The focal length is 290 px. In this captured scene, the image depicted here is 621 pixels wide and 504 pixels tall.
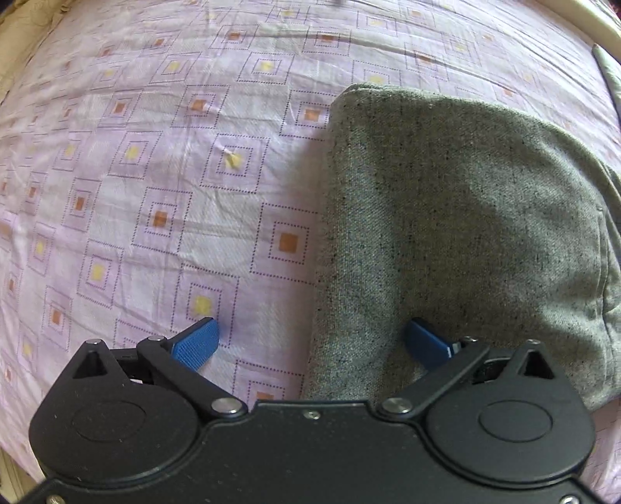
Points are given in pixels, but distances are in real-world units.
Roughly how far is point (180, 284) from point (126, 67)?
0.201 m

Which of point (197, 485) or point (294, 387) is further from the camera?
point (294, 387)

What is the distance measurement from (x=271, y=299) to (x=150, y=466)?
4.03 inches

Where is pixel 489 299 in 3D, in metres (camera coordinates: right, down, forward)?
(0.079, 0.020, 0.111)

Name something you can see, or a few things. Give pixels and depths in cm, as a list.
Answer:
- bed sheet (155, 175): 14.5 cm
- gray pants (458, 217): 11.8 cm

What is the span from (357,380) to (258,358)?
4.9cm

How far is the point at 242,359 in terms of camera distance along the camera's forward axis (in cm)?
13.4

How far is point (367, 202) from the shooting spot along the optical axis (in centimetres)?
12.3

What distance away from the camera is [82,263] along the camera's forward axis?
13.7 centimetres

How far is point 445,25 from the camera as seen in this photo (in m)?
0.174

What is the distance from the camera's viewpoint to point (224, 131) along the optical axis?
151 mm

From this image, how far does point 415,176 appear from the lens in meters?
0.124

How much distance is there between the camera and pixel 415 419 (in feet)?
0.190

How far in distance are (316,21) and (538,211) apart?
20.4cm

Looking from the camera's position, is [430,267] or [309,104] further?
[309,104]

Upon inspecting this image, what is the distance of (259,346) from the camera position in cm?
13.5

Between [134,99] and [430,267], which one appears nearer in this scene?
[430,267]

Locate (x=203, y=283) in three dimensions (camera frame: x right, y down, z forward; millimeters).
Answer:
(-54, 14, 137)
